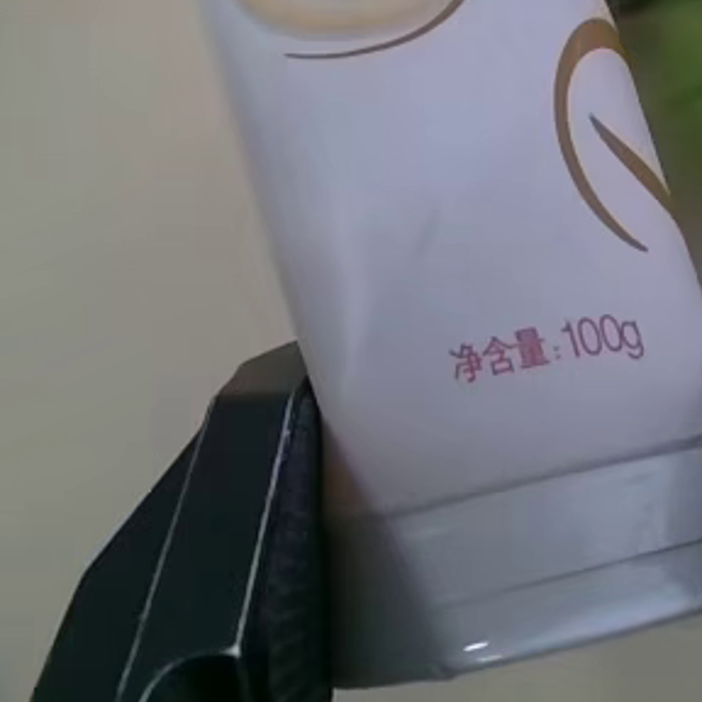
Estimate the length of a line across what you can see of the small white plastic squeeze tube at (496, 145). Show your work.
Actual span ≈ 3.8 cm
Edges: (258, 200), (640, 112)
Span in the image = √((640 - 258)² + (200 - 112)²) = 392 px
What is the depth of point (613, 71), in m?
0.09
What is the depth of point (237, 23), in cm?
9.1
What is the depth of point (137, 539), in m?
0.07
